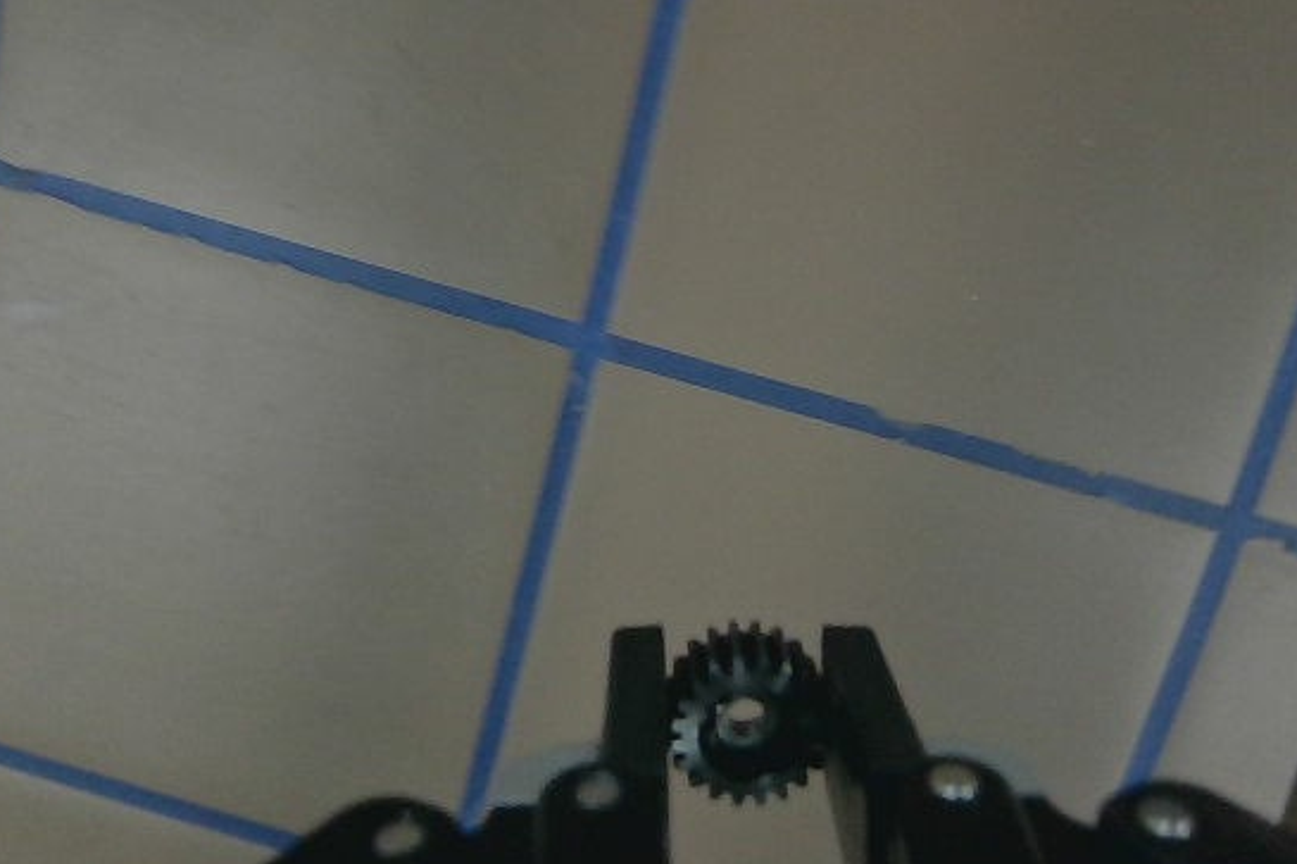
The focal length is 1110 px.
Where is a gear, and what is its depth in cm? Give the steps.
Position in the image: (743, 681)
Opposite edges: (747, 627), (747, 796)
Apparent span = 796 - 627 = 169 px
True span ~ 2.0 cm
Depth = focal length * true span / apparent span = 1110 * 2.0 / 169 = 13.1 cm
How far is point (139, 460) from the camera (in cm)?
42.7
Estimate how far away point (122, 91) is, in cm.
40.0
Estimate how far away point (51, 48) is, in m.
0.399
